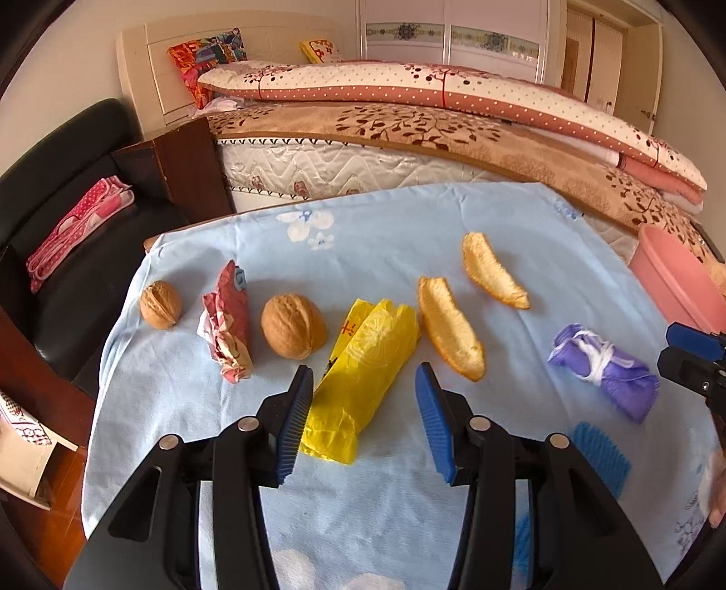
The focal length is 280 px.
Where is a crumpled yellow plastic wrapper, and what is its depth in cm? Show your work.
Position in the image: (363, 368)
Edge pixels: (327, 366), (387, 393)
Apparent size = √((387 - 327)² + (393 - 366)²) = 66 px
True size ≈ 3.3 cm
Distance from the camera = focal length · true size / apparent size = 280 · 3.3 / 66 = 14.0 cm
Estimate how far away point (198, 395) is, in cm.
13.5
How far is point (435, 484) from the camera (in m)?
0.11
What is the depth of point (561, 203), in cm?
26.4
